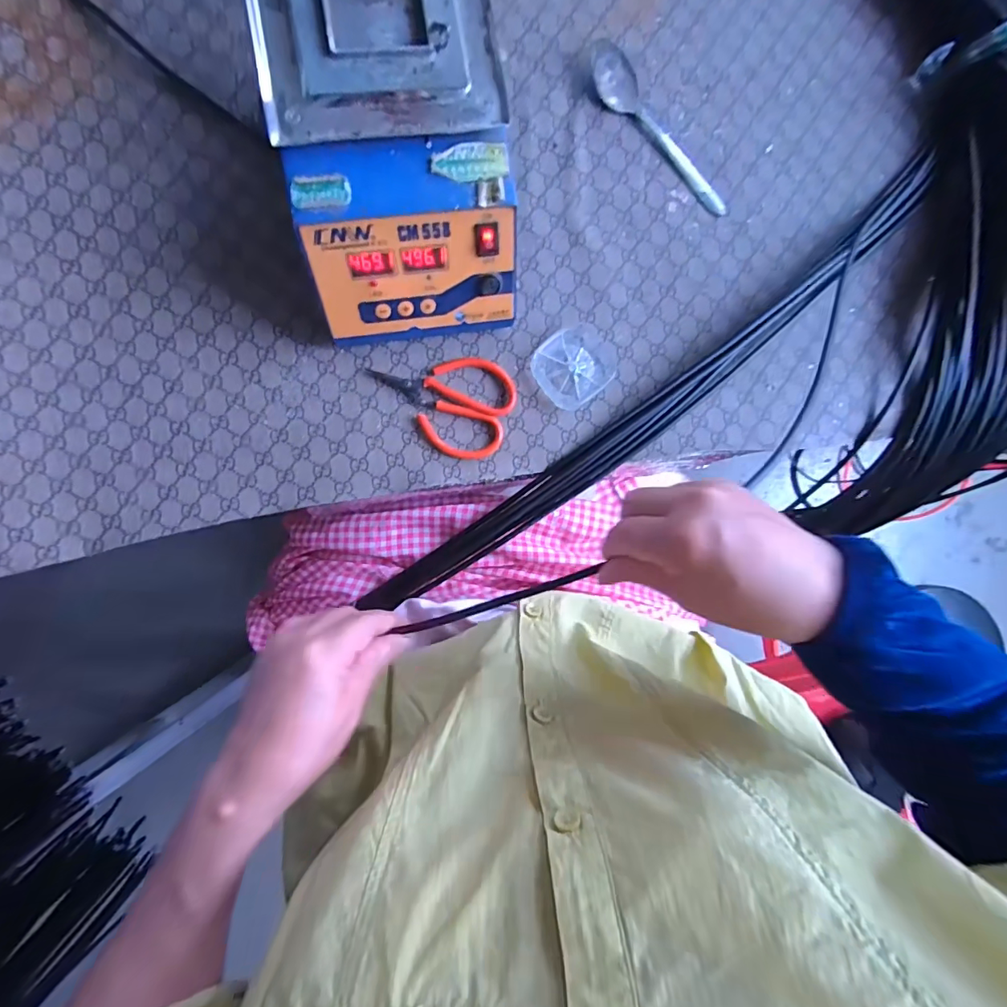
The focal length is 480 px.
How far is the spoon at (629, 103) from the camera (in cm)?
38.5
